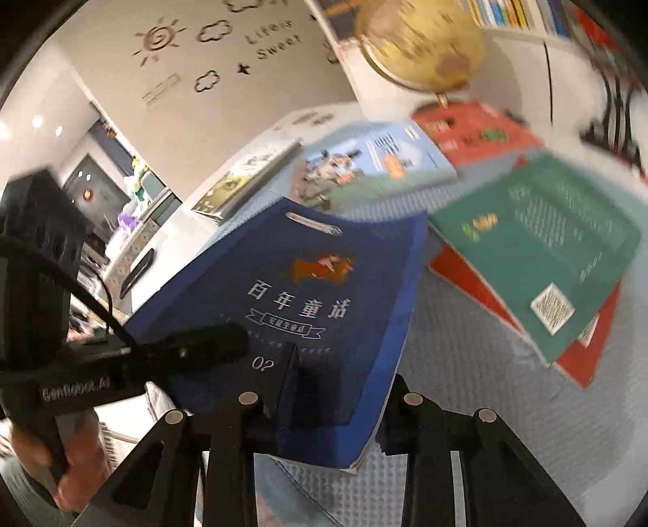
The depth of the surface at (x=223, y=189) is 44 centimetres.
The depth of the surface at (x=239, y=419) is 7 centimetres.
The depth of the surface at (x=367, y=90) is 50 centimetres.
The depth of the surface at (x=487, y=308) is 16 centimetres.
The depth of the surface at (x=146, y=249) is 60 centimetres.
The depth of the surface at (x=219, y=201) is 41 centimetres.
